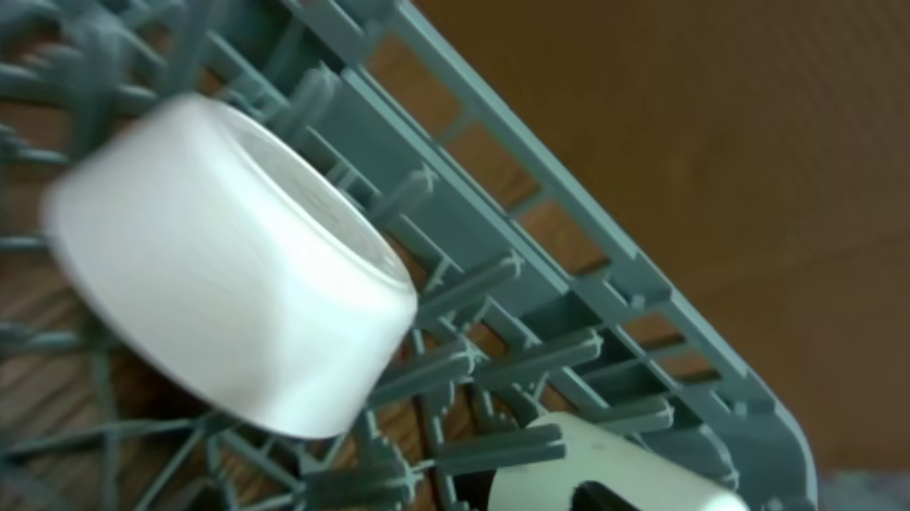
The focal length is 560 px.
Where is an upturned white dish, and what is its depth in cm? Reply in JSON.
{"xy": [228, 275], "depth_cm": 14.3}
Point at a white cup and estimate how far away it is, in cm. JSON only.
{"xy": [640, 472], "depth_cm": 22.1}
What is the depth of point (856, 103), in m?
0.315
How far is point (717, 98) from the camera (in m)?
0.350
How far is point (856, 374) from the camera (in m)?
0.410
